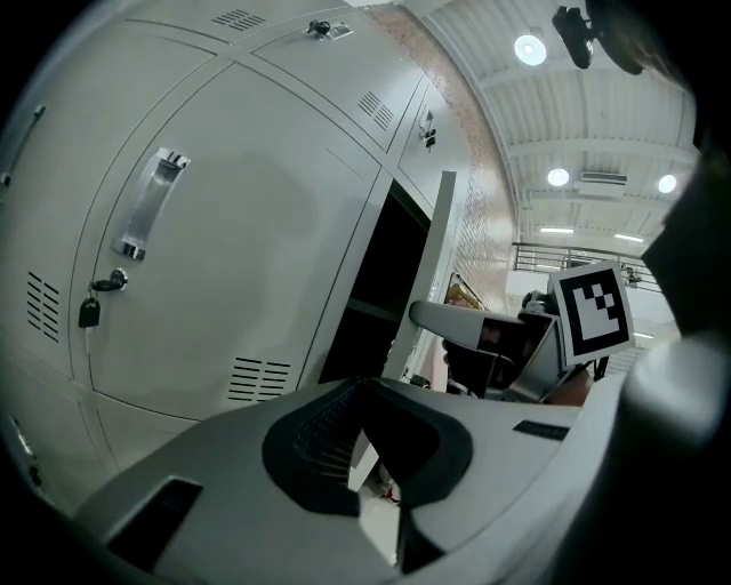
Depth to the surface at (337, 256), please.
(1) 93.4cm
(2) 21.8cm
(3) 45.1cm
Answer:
(2) 21.8cm
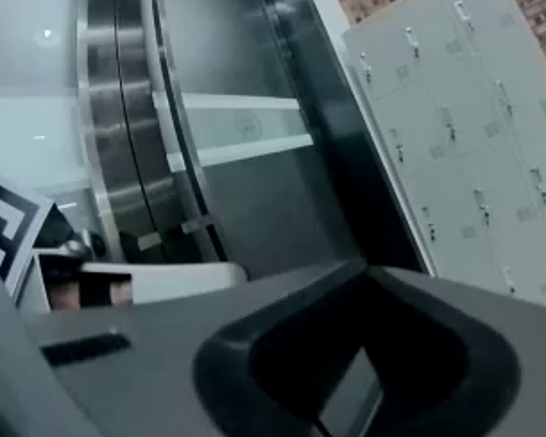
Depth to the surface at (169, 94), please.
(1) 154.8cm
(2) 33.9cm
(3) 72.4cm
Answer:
(3) 72.4cm
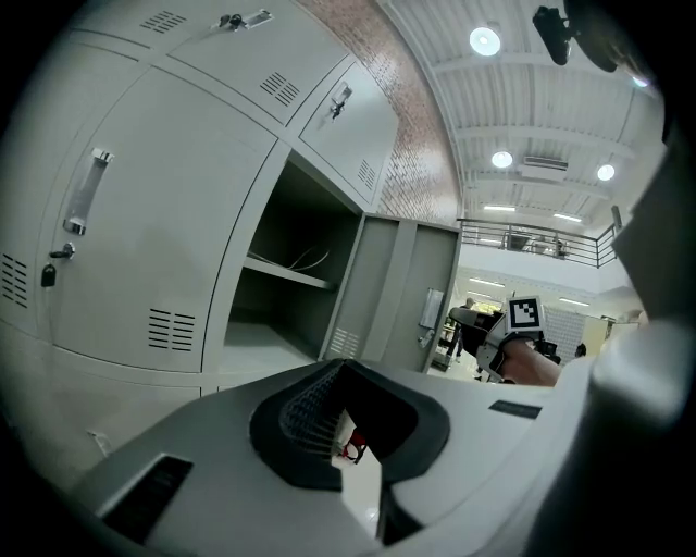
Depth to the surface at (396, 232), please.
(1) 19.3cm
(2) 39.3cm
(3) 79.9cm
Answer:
(2) 39.3cm
